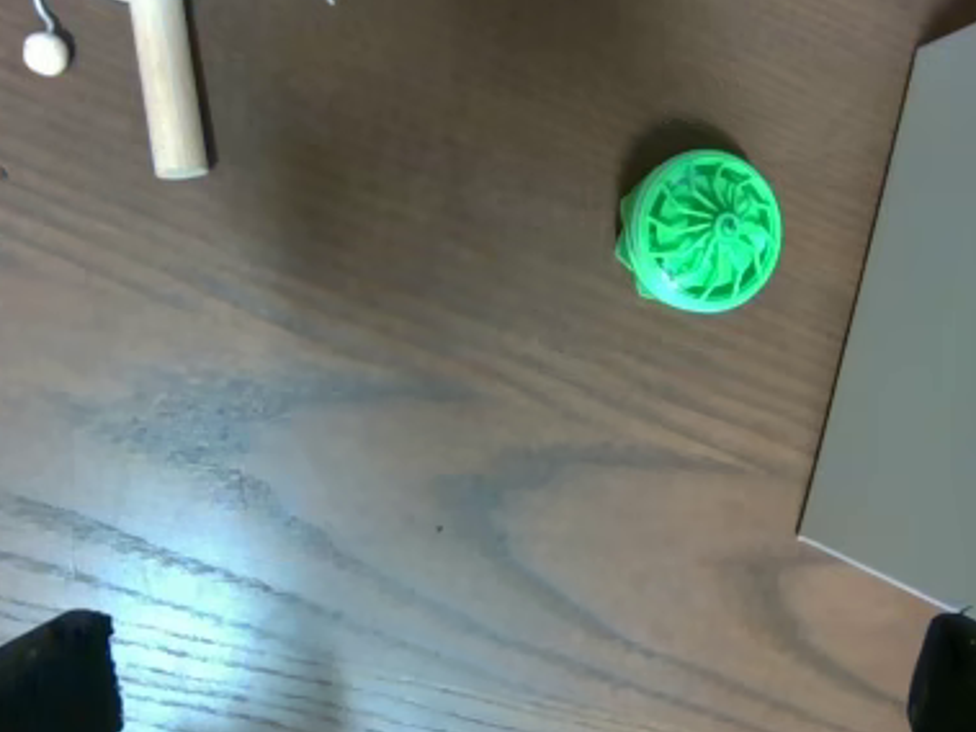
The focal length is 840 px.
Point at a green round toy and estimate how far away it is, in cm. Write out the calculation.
Location: (699, 243)
Edges: (691, 309), (710, 150)
Span in pixels = √((710 - 691)² + (309 - 150)²) = 160 px
Actual span ≈ 5.1 cm
Depth = focal length · actual span / span in pixels = 840 · 5.1 / 160 = 26.8 cm
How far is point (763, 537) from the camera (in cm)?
30.4
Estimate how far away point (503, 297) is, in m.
0.279
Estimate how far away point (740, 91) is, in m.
0.293
